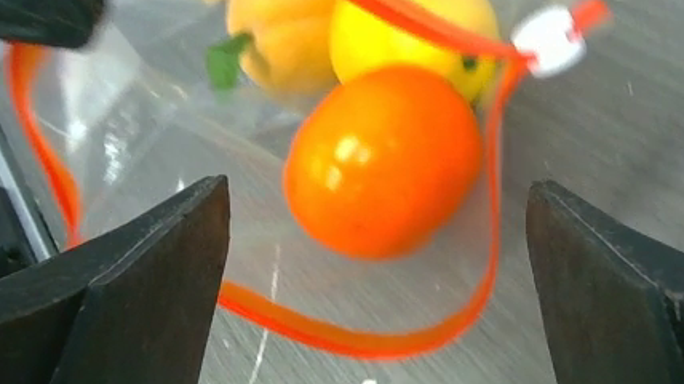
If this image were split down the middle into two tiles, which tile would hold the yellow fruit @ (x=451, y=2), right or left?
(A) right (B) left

A

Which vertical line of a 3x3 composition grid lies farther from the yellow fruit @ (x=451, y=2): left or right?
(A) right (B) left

B

